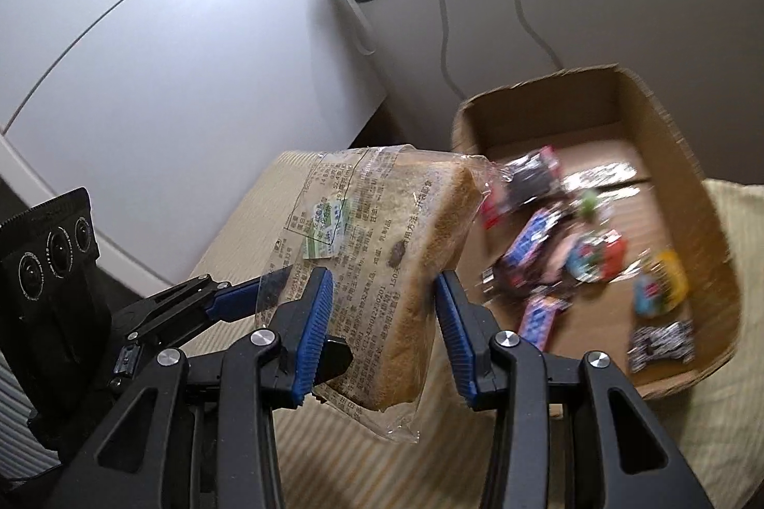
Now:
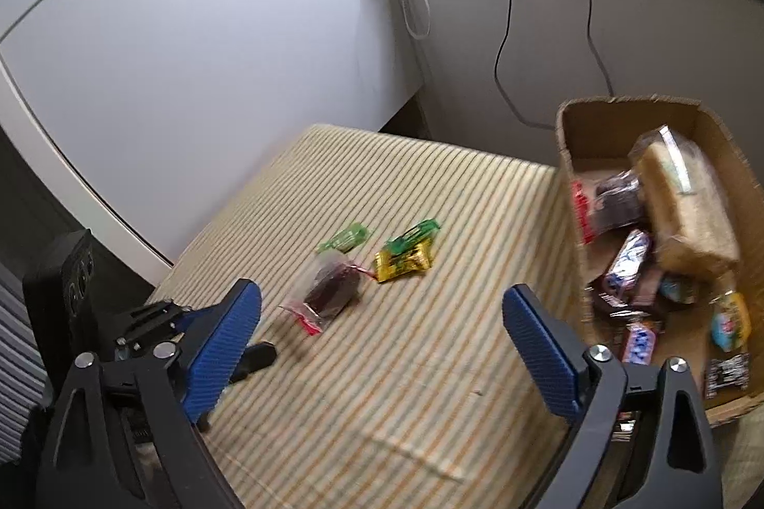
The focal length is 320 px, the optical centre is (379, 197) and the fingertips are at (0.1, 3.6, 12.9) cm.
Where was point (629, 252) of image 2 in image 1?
[529, 231]
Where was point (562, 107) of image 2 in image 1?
[464, 105]
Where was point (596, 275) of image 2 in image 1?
[497, 257]
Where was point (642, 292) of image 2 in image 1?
[548, 268]
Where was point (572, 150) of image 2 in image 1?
[483, 141]
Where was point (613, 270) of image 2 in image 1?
[509, 251]
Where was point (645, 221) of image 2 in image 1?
[551, 198]
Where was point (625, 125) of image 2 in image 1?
[537, 104]
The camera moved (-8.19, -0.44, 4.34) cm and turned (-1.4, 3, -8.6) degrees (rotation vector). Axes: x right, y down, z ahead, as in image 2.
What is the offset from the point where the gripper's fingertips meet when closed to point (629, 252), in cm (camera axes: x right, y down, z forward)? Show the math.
In image 1: (529, 231)
Lens distortion: too large to triangulate
Depth ≈ 16.8 cm
Right of the camera ≈ 17.2 cm
Down from the camera ≈ 3.8 cm
From the fingertips = (right, down, depth) - fingertips = (17.2, 3.8, 16.8) - (0.1, 3.6, 12.9) = (17.1, 0.2, 3.9) cm
Between the fingers? no
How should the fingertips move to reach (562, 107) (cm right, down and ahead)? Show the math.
In image 1: (464, 105)
Lens distortion: too large to triangulate
Depth ≈ 23.0 cm
Right of the camera ≈ 15.4 cm
Down from the camera ≈ -7.5 cm
From the fingertips = (right, down, depth) - fingertips = (15.4, -7.5, 23.0) - (0.1, 3.6, 12.9) = (15.3, -11.1, 10.1) cm
Between the fingers? no
